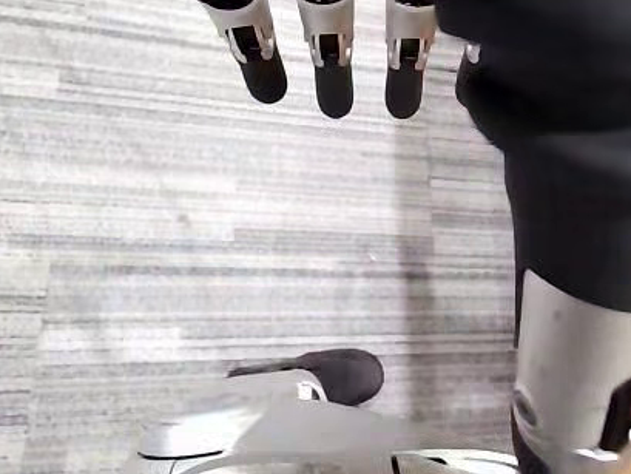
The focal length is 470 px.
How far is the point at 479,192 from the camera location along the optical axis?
0.667 meters

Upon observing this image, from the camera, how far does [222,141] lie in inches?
24.67

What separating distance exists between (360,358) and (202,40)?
0.468 meters

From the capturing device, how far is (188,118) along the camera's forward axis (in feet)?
2.057

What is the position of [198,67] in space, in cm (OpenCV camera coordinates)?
(-15.2, -22.5, 64.3)

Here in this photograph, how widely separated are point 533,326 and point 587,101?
37mm

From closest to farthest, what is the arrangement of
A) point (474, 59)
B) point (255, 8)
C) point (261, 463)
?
point (474, 59) < point (255, 8) < point (261, 463)

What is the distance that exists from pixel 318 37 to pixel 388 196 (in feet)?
1.648

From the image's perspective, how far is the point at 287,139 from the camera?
0.639 metres

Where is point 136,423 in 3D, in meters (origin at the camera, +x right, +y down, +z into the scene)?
(-0.192, 0.203, 0.552)

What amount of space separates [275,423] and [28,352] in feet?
1.439

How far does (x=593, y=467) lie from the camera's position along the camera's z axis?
75 mm

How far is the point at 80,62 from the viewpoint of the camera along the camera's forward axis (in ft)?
2.049

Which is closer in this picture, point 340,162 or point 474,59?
point 474,59

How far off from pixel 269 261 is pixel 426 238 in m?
0.217

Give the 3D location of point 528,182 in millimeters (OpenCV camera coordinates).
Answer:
(29, -7, 59)

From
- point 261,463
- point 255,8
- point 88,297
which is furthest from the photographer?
point 88,297

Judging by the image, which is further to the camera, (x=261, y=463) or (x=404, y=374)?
(x=404, y=374)

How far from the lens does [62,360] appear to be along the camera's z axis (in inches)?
21.93

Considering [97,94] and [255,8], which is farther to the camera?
[97,94]

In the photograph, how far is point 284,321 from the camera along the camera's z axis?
59.3cm

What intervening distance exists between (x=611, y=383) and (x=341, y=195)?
57.6cm

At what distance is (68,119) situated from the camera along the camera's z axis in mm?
609
